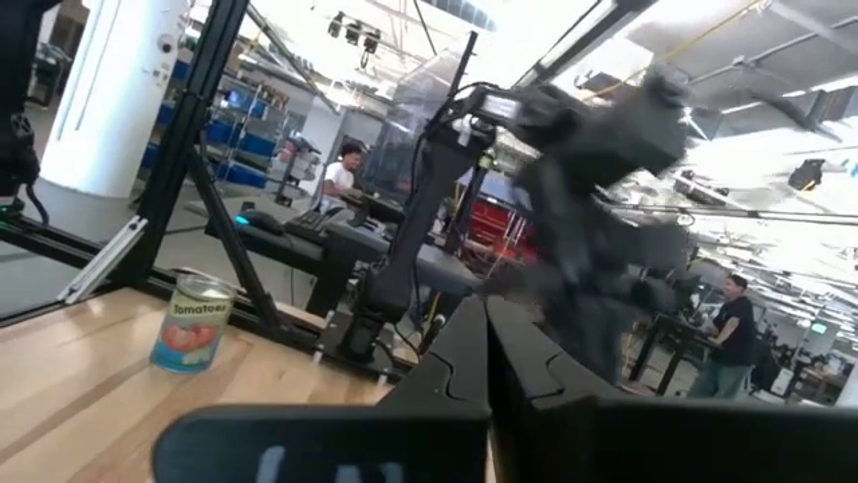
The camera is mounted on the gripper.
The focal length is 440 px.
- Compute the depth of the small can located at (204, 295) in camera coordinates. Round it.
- 50 cm.
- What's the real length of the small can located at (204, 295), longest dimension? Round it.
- Best guess, 11 cm.
